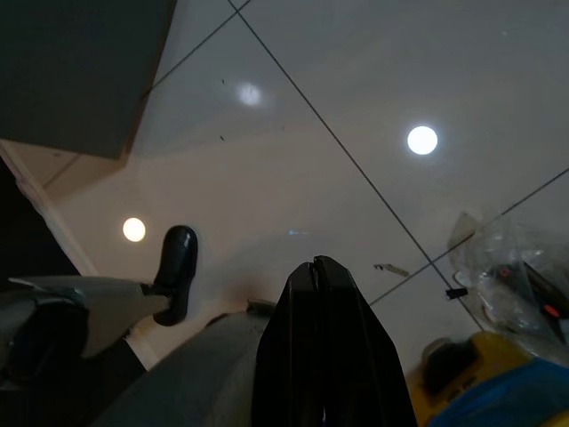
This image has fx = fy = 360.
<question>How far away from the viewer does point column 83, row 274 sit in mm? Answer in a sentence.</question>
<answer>In camera coordinates, point column 83, row 274 has a depth of 767mm.</answer>
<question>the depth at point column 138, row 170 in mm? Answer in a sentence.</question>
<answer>The camera is separated from point column 138, row 170 by 743mm.</answer>
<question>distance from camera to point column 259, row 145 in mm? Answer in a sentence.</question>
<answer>In camera coordinates, point column 259, row 145 has a depth of 697mm.</answer>
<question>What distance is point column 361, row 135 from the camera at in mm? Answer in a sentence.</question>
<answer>In this image, the depth of point column 361, row 135 is roughly 666mm.</answer>
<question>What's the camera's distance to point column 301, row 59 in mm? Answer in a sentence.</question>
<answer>In camera coordinates, point column 301, row 59 has a depth of 679mm.</answer>
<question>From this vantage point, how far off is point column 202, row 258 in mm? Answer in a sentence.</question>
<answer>By my estimate, point column 202, row 258 is 721mm from the camera.</answer>
